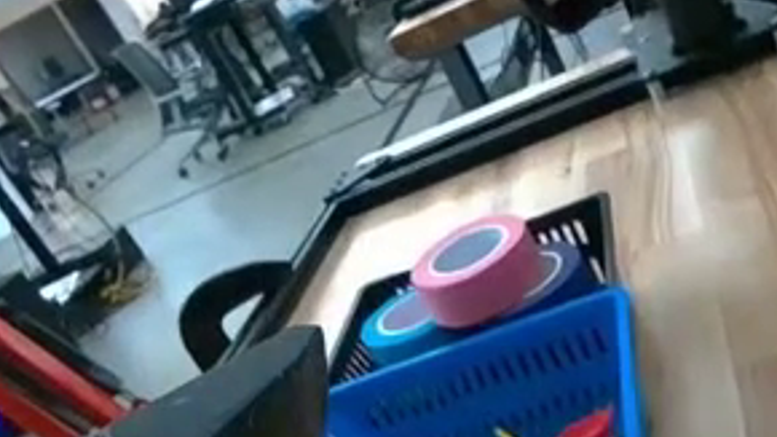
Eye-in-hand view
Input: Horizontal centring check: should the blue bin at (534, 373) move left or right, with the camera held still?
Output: left
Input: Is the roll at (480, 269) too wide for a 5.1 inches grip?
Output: no
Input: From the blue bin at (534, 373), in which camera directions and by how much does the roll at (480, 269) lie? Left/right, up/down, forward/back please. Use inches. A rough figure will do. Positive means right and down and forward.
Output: -1, -2, 0
